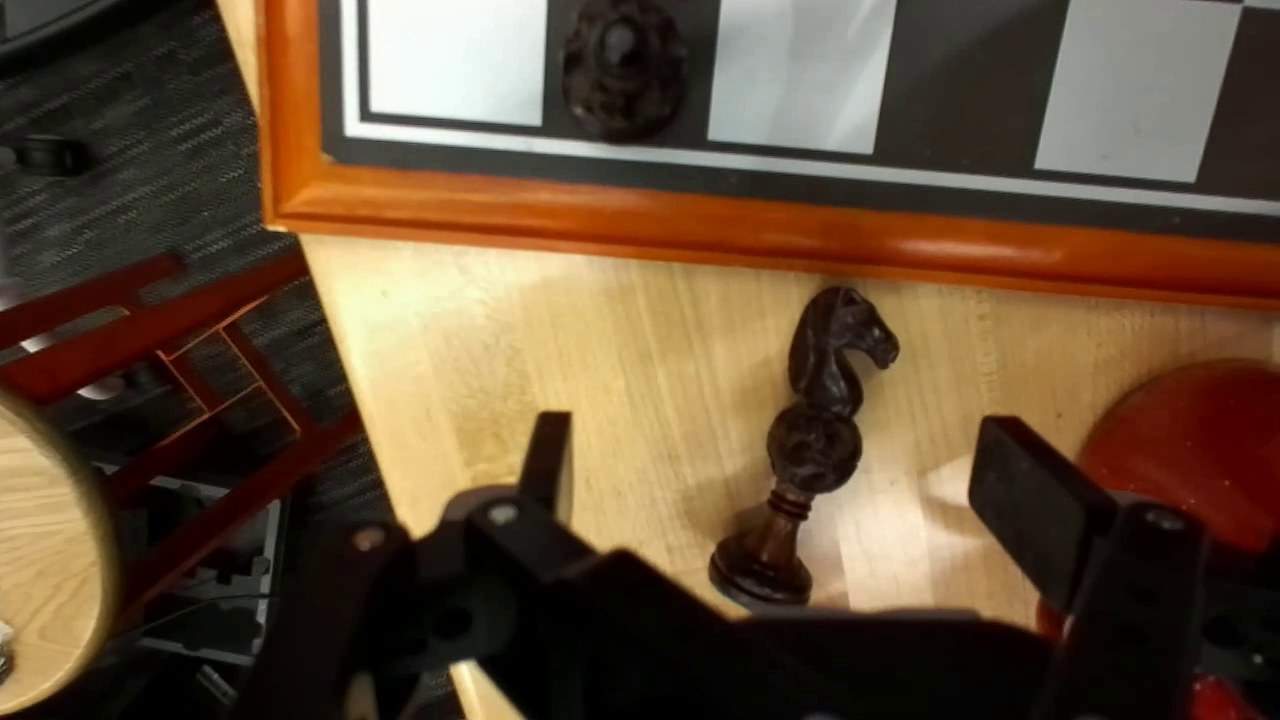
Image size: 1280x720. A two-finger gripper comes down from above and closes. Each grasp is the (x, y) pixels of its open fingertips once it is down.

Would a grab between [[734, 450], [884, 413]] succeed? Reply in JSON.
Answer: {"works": true}

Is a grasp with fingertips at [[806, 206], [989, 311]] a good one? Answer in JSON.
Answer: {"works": false, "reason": "misses"}

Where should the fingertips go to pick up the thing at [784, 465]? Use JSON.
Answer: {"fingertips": [[727, 418], [880, 460]]}

